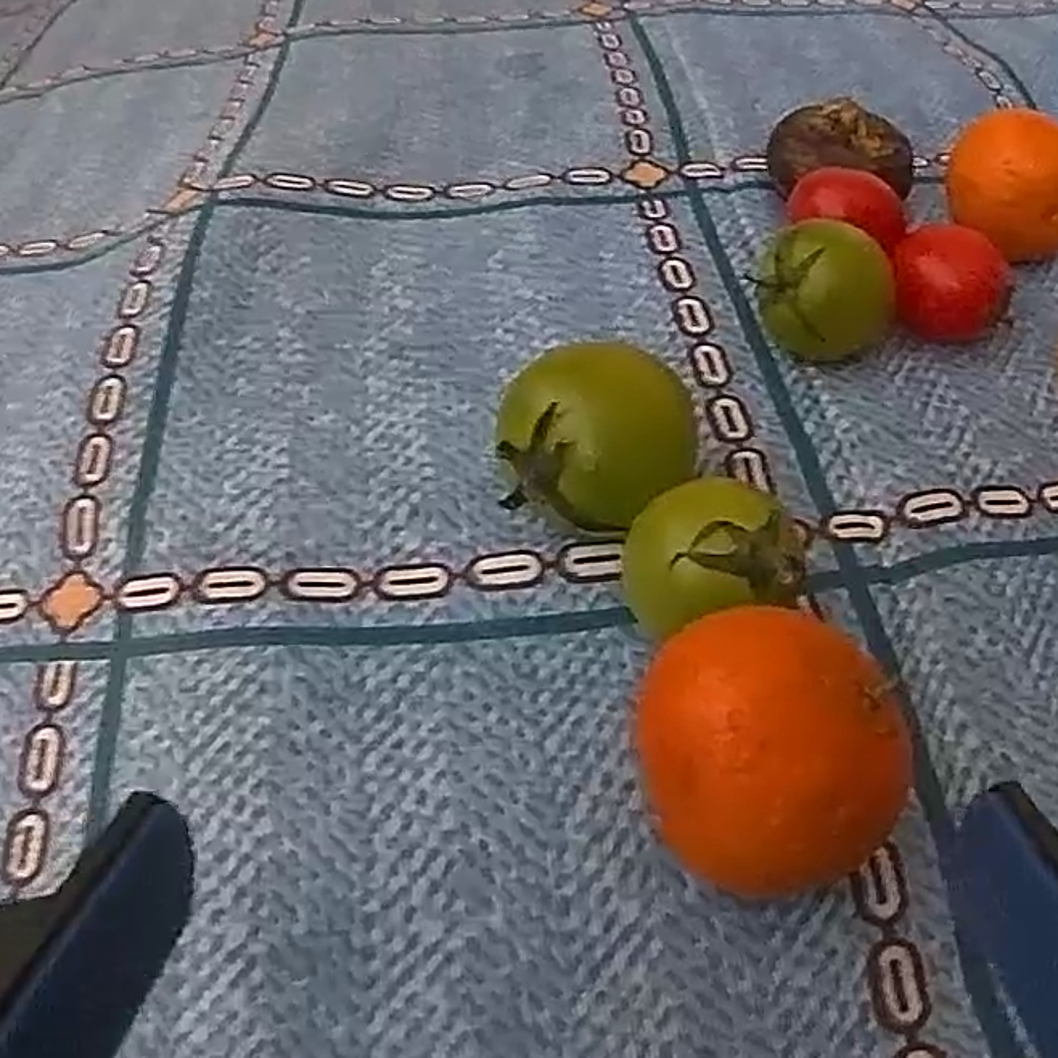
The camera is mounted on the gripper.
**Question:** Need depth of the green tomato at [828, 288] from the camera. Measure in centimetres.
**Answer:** 19 cm

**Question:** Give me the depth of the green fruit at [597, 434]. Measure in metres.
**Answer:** 0.16 m

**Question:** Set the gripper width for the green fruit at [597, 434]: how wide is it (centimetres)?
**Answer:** 3 cm

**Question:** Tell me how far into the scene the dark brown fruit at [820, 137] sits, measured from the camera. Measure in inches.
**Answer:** 9 in

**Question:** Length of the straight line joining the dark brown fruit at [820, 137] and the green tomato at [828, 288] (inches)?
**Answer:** 3 in

